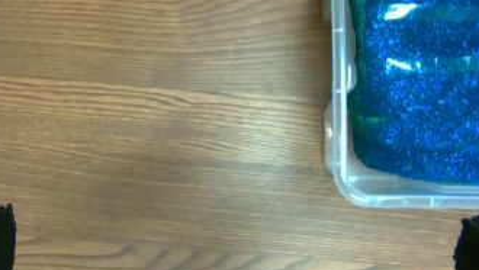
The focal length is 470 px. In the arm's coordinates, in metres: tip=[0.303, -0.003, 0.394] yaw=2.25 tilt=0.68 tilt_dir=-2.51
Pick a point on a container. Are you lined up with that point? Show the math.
Container: pixel (340, 64)
Where the gripper would land if lowered vertically: (223, 184)
Gap right in the image ≈ 0.095 m
Gap up in the image ≈ 0.102 m
Image right, in the arm's axes = (cos(yaw), sin(yaw)) = (cos(2.25), sin(2.25)) = (-0.628, 0.778)
Image up, in the arm's axes = (-sin(yaw), cos(yaw)) = (-0.778, -0.628)
Move = gap right * image right + gap up * image up = 0.095 * (-0.628, 0.778) + 0.102 * (-0.778, -0.628) = (-0.139, 0.010) m
New position = tip + move = (0.303, -0.003) + (-0.139, 0.010) = (0.164, 0.007) m
Length of the move = sqrt((-0.139)^2 + 0.010^2) = 0.139 m
Lined up (within 0.02 m)? 0.139 >= 0.02, so no
